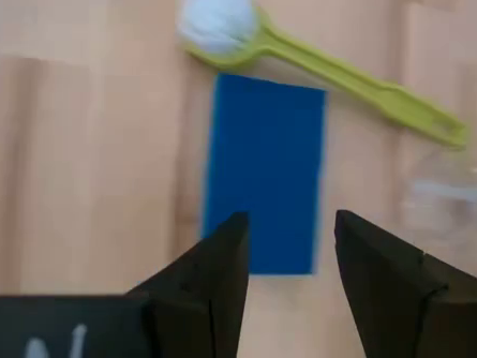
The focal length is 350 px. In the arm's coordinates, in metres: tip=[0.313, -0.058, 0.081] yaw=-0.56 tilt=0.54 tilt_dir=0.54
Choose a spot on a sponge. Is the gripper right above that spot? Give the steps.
Sponge: pixel (266, 170)
Where the gripper would land: (240, 221)
Error right in the image ≈ 0.010 m
Error up in the image ≈ 0.027 m
Image right, in the arm's axes = (cos(yaw), sin(yaw)) = (cos(-0.56), sin(-0.56)) = (0.847, -0.531)
Image up, in the arm's axes = (-sin(yaw), cos(yaw)) = (0.531, 0.847)
Move = error right · image right + error up · image up = 0.010 · (0.847, -0.531) + 0.027 · (0.531, 0.847) = (0.023, 0.018) m
New position = tip + move = (0.313, -0.058) + (0.023, 0.018) = (0.336, -0.040) m
Distance to move = √(0.023² + 0.018²) = 0.029 m
Lined up (within 0.02 m)? 0.029 ≥ 0.02, so no
